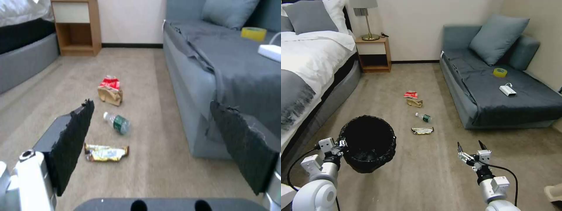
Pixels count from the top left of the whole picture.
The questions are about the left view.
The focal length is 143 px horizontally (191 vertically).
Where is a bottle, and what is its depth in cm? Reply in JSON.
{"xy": [117, 122], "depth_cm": 72.1}
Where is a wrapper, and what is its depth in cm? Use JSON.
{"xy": [107, 152], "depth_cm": 63.9}
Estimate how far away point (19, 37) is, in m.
1.127
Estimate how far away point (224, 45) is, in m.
0.698
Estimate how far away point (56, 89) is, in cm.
107.7
